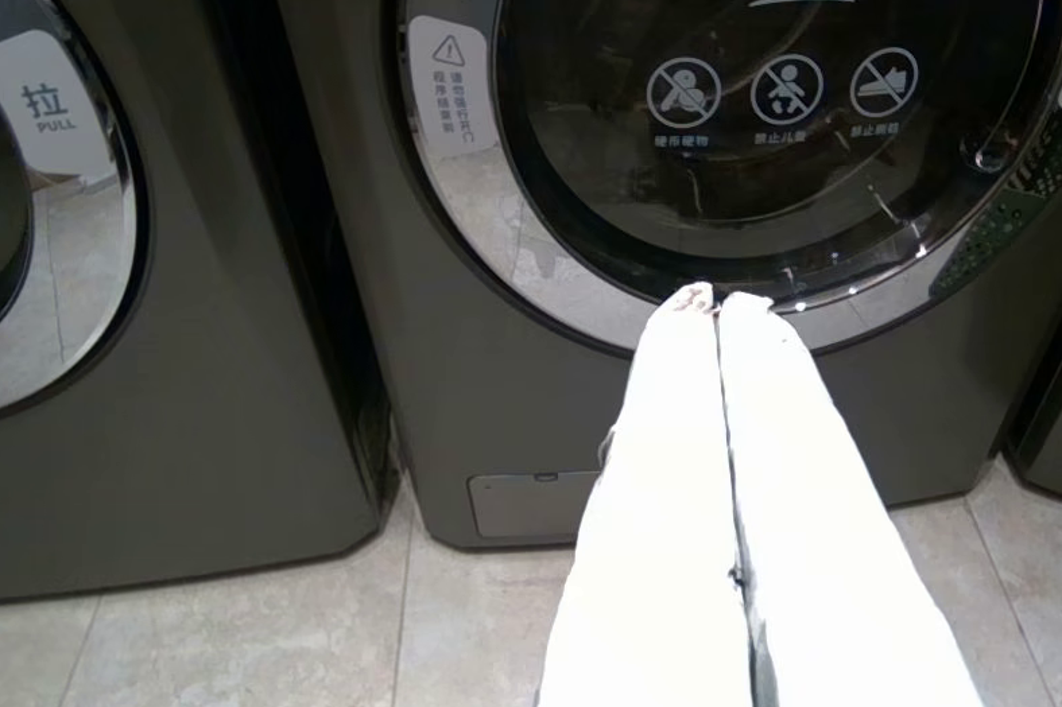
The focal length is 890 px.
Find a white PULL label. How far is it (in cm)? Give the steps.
Location: (445, 45)
Endpoints: (442, 20), (459, 153)
Apparent span = √((459 - 442)² + (153 - 20)²) = 134 px
Physical span ≈ 9.0 cm
Depth = focal length · physical span / apparent span = 890 · 9.0 / 134 = 59.8 cm
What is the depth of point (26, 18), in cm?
54.0
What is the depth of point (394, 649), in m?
0.932
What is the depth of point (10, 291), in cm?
67.0
